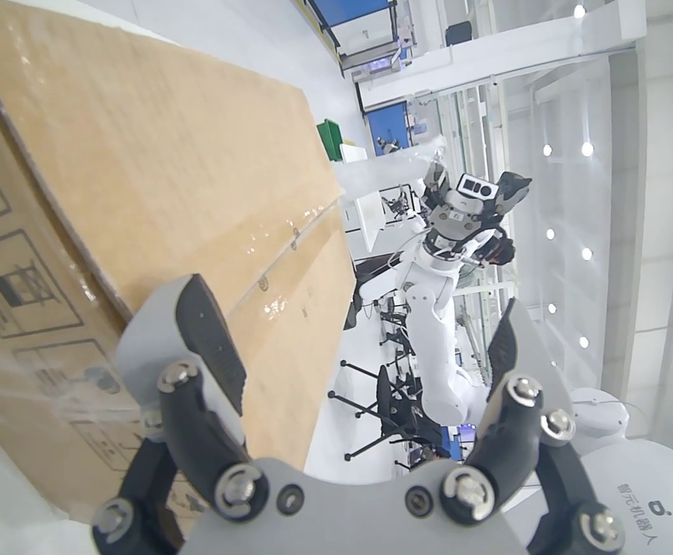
measured distance the box near x=129, y=159 to the surface at x=367, y=32 (inches): 216.5
real distance the surface at x=214, y=532 to the surface at x=238, y=273 (inches): 4.9
direct distance the surface at x=663, y=528–the surface at x=331, y=208 (inches): 21.5
